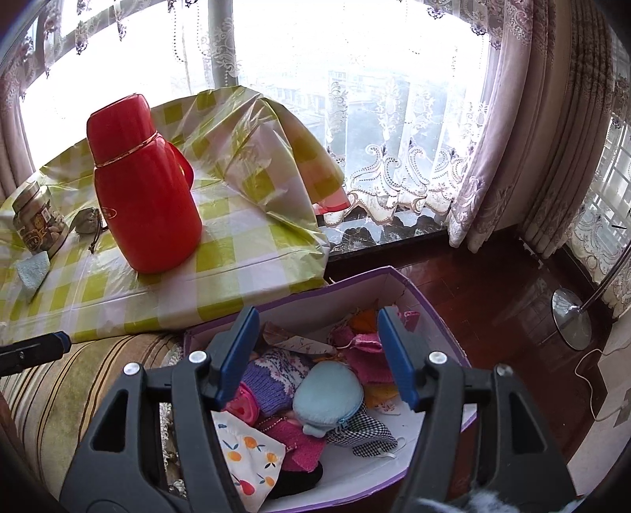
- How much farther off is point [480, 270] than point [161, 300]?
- 86.1 cm
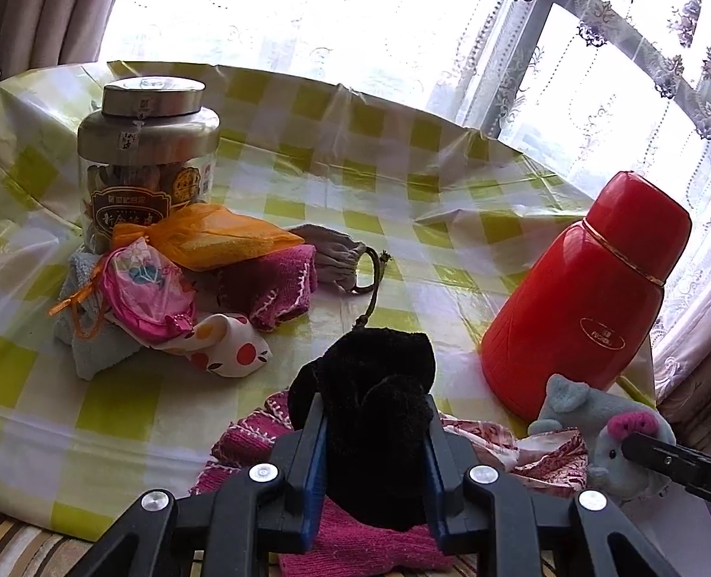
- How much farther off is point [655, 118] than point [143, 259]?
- 36.2 cm
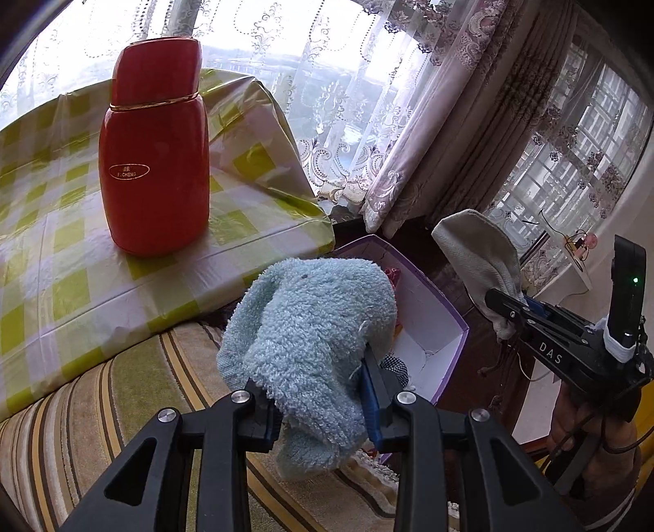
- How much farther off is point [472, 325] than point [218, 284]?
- 106.6 cm
